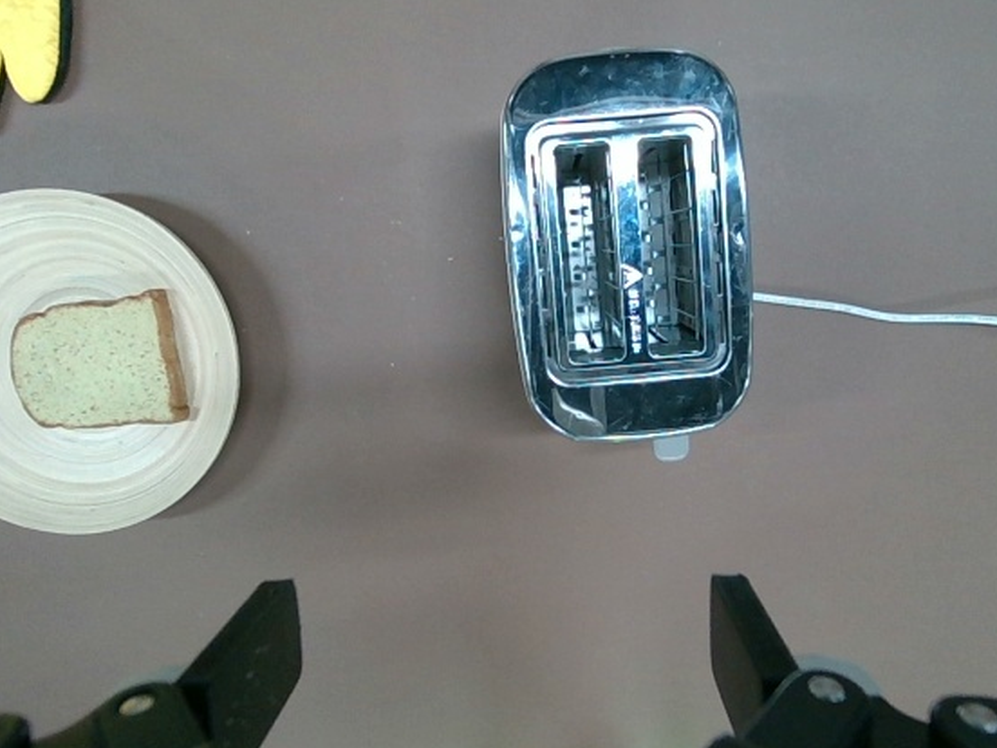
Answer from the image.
How do I get the bread @ (91, 364) to the location of the plate @ (47, 246)? Answer in camera directions: left/right, up/down, forward/back. Answer in cm. -> left: 3.6 / up: 10.2 / back: 0.3
In the robot's view, is the bread narrower than 8.2 cm? -> No.
